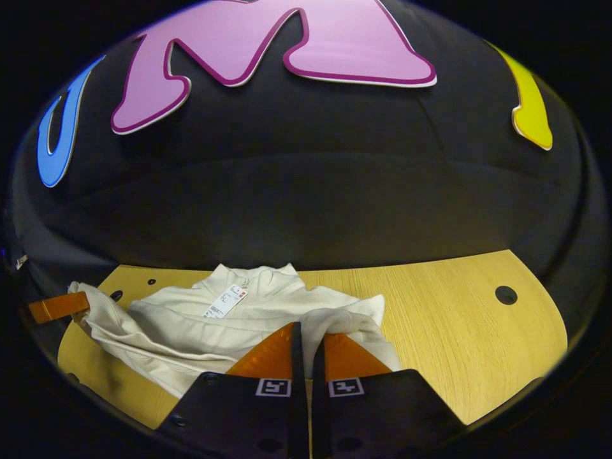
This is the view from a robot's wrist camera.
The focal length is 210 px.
[request] pixel (x=444, y=146) vs pixel (x=394, y=240), which is further away
[reply] pixel (x=394, y=240)
[request] Which is nearest the camera out of pixel (x=312, y=340) and pixel (x=243, y=101)?
[reply] pixel (x=312, y=340)
[request] Find the depth of pixel (x=364, y=294). No need to be exact.
[reply] roughly 303 mm
